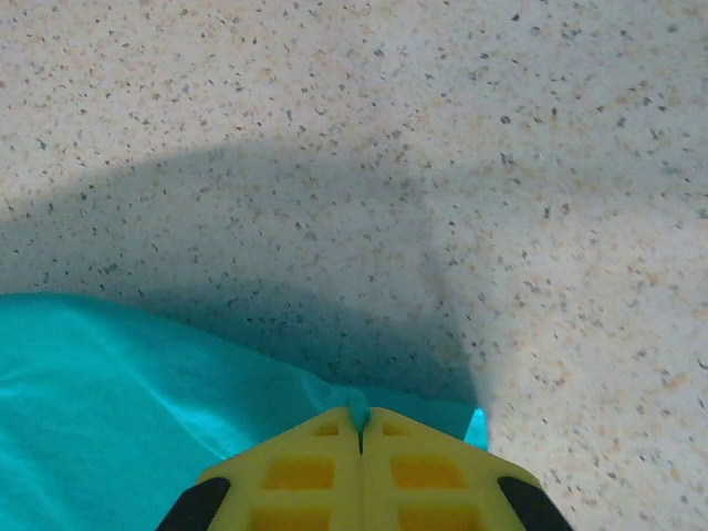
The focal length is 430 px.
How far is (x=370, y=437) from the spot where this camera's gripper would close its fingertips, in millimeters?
17

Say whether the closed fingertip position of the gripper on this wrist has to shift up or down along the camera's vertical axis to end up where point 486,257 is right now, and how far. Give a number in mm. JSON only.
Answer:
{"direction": "up", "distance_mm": 40}

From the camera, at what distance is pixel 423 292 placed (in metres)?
0.174

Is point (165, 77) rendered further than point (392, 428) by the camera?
Yes

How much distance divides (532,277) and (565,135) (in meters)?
0.055

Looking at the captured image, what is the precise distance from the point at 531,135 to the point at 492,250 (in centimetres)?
4.6

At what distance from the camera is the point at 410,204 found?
17.5 cm

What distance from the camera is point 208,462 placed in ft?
0.622

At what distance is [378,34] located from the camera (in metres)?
0.178

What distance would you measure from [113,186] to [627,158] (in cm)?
22.2

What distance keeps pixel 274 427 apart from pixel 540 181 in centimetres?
14.0

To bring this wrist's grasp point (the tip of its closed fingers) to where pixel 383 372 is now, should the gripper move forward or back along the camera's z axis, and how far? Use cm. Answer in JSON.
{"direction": "forward", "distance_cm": 8.4}

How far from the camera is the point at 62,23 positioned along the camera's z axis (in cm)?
21.3

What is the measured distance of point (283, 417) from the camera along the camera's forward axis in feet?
0.557

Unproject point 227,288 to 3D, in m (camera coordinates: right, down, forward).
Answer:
(-0.057, 0.008, 0.193)

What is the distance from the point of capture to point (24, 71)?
0.715 feet

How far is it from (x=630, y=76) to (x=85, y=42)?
0.242 meters

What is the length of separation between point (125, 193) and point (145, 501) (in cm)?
14.4

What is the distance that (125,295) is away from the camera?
204mm

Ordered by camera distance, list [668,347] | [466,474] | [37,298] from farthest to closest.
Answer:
[37,298], [668,347], [466,474]

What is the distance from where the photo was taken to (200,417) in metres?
0.175

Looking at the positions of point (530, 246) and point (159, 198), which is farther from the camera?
point (159, 198)

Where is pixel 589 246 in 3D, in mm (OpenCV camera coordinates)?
(87, -9, 160)

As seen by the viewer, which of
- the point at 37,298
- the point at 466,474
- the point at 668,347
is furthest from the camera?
the point at 37,298

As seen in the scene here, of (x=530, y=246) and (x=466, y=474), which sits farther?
(x=530, y=246)

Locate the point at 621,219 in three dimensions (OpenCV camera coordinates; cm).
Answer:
(9.8, -1.9, 15.8)

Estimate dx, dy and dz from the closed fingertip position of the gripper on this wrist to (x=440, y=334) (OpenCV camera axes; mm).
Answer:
(32, -9, 79)
